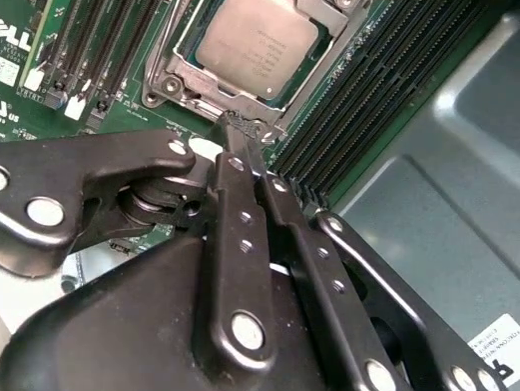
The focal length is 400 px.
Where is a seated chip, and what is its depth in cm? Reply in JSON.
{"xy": [259, 39], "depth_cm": 16.9}
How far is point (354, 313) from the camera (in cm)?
8.2
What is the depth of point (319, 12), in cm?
16.4
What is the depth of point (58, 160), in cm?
8.7
